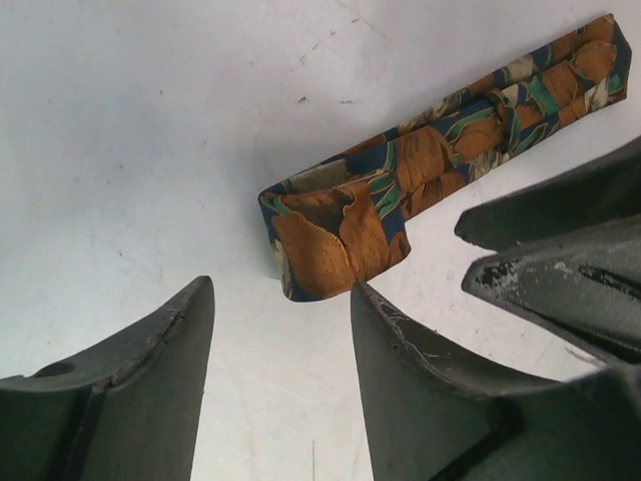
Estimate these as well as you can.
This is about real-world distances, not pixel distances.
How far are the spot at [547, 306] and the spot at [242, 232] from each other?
Straight line: 13.1 cm.

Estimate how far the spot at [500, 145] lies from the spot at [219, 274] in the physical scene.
I'd say 22.0 cm.

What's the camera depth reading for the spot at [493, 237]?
Maybe 19.7 cm.

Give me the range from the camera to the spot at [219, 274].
20.2 cm or so.

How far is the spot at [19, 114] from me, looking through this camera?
Somewhere near 15.2 cm.

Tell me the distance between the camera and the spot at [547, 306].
Depth: 14.6 cm.

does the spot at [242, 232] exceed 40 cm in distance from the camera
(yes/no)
no

